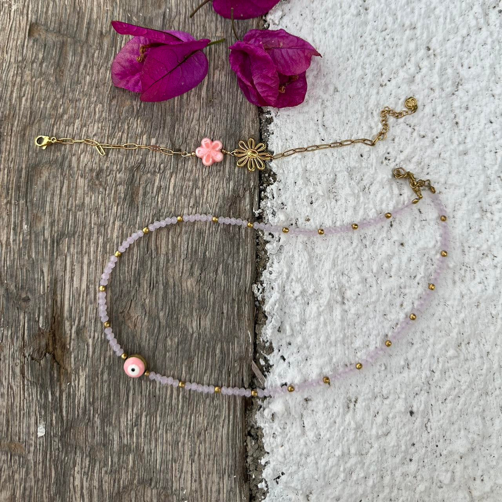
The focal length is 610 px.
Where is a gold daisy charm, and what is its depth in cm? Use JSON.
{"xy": [251, 155], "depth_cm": 31.6}
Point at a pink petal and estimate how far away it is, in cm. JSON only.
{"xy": [151, 33], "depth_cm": 29.7}
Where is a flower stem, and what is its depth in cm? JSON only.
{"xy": [233, 24], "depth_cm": 32.2}
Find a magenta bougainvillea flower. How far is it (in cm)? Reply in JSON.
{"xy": [159, 62], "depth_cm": 30.1}
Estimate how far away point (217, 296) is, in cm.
30.6
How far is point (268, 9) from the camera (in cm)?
32.3
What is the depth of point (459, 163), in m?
0.321
